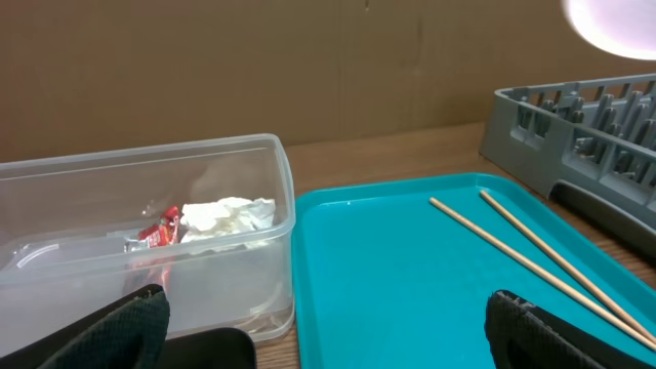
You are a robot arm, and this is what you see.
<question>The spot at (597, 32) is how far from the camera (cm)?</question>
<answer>33.8 cm.</answer>
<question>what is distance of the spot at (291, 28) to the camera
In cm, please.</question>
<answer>52.4 cm.</answer>
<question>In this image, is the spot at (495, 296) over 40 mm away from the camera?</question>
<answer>Yes.</answer>
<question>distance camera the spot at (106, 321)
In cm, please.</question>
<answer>7.0 cm.</answer>
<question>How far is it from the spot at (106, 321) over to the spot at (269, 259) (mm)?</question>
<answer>178 mm.</answer>
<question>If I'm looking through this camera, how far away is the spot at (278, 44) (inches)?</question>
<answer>20.9 in.</answer>
